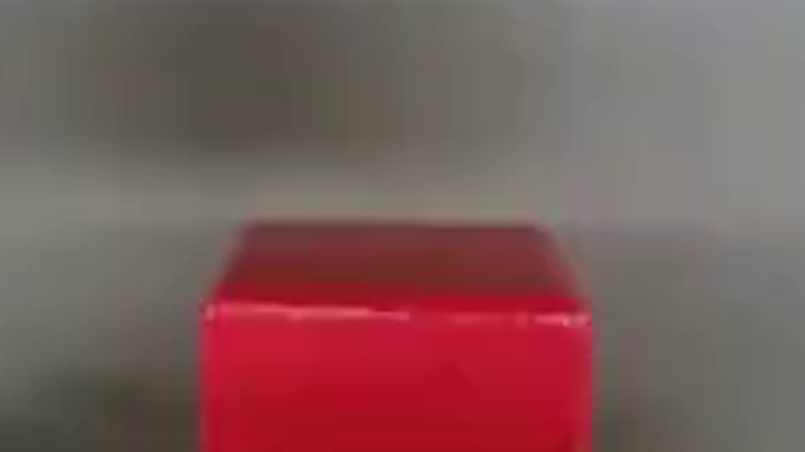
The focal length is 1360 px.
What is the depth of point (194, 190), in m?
0.21
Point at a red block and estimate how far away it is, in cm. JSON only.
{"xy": [397, 443], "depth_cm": 16.9}
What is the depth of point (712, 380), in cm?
21.8
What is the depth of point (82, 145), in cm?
21.3
